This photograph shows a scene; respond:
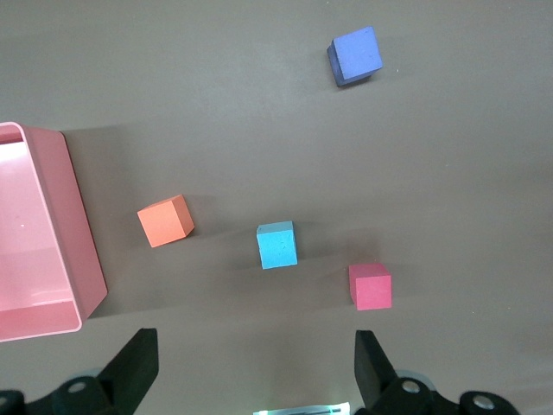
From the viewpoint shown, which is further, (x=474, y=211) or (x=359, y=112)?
(x=474, y=211)

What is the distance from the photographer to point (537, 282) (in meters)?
0.62

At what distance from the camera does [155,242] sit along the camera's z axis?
533mm

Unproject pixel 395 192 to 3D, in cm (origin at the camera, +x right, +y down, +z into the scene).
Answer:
(20.1, -3.3, 58.0)

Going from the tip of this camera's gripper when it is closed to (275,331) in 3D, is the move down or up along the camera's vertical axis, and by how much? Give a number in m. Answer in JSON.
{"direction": "down", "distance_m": 0.167}

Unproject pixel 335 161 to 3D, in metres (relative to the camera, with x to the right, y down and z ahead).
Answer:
(0.096, -0.085, 0.568)

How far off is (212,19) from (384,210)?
419 millimetres

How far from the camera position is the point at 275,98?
1.788ft

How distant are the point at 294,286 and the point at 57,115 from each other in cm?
49.8

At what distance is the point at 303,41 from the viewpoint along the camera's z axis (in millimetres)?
526

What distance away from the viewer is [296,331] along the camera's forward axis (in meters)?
0.64

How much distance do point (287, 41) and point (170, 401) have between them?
2.319 feet

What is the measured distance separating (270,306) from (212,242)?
0.16 meters

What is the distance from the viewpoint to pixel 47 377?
2.156 feet

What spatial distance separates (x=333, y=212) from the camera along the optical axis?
23.11 inches

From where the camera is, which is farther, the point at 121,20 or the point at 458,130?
the point at 458,130

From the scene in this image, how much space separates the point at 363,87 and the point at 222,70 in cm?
22.9

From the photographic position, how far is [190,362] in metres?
0.65

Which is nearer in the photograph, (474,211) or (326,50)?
(326,50)

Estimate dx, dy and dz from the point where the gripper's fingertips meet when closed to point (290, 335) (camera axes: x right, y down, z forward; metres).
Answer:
(0.032, 0.176, 0.475)

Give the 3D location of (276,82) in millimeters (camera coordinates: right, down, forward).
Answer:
(-4, -208, 540)

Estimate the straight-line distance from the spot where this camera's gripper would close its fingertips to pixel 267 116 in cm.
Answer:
44.4

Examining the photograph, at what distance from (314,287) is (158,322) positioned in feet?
0.99

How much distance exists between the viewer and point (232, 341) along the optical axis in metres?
0.64

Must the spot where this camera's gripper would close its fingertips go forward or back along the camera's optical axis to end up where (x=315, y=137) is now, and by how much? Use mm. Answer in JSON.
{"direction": "forward", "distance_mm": 395}
